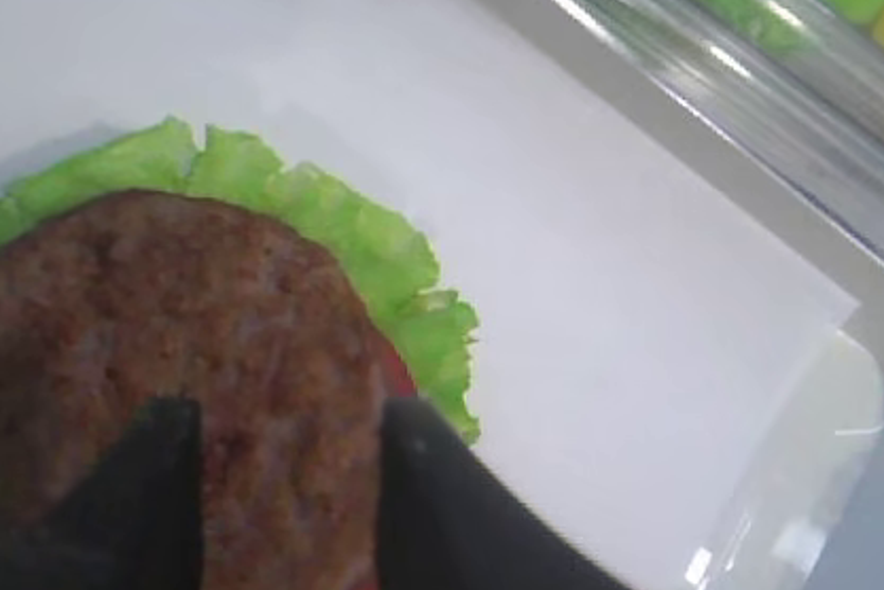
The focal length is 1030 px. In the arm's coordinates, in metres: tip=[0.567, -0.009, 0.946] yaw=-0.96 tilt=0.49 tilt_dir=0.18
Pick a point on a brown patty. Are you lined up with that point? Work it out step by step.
Brown patty: at (134, 298)
Spot straight below the gripper: (208, 426)
Error right in the image ~ -0.014 m
Error up in the image ~ 0.024 m
Image right, in the arm's axes = (cos(yaw), sin(yaw)) = (cos(-0.96), sin(-0.96)) = (0.574, -0.819)
Image up, in the arm's axes = (-sin(yaw), cos(yaw)) = (0.819, 0.574)
Move = error right * image right + error up * image up = -0.014 * (0.574, -0.819) + 0.024 * (0.819, 0.574) = (0.012, 0.025) m
Goal = tip + move = (0.567, -0.009) + (0.012, 0.025) = (0.579, 0.016) m
Length of the move = sqrt(0.012**2 + 0.025**2) = 0.028 m
Lined up (within 0.02 m)? 0.028 >= 0.02, so no
